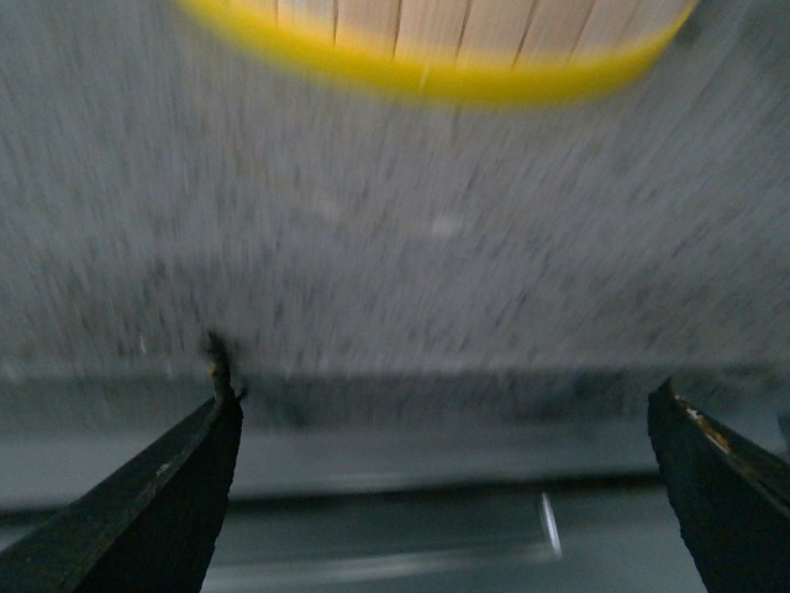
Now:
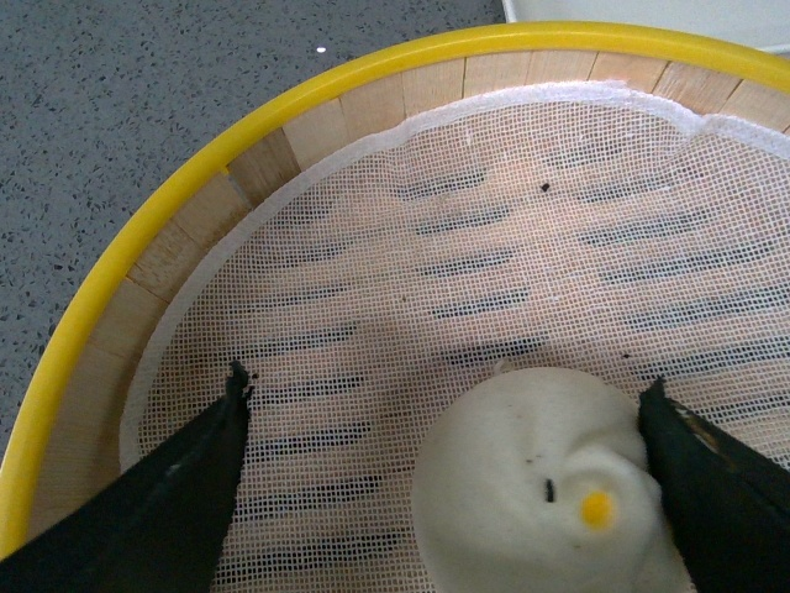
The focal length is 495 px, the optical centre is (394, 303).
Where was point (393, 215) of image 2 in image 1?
out of view
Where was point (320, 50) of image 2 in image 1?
out of view
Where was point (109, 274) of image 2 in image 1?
out of view
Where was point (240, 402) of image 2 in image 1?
on the gripper
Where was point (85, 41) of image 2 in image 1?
out of view
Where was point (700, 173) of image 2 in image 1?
out of view
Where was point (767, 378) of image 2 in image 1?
out of view
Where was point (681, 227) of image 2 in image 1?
out of view
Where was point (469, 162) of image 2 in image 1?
out of view
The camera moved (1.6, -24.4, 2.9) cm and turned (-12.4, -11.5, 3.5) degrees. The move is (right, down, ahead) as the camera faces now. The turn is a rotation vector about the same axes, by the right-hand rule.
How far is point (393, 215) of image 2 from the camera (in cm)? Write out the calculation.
In image 1: out of view, so can't triangulate
Depth by eye: about 14.5 cm
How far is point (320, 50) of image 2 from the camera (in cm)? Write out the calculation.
In image 1: out of view, so can't triangulate
Depth by eye: about 20.7 cm
